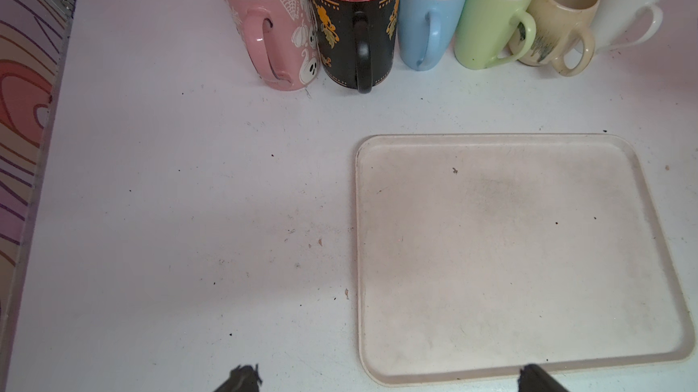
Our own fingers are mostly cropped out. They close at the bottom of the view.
Along where the gripper points, the separation between its tips and the mug @ x=272, y=19 is 272 mm.
Laterally, the mug @ x=272, y=19 lies away from the gripper tips by 114 mm to the left.
Judging by the wrist camera, the tool tip reaches alignment with the mug @ x=272, y=19 by moving up.
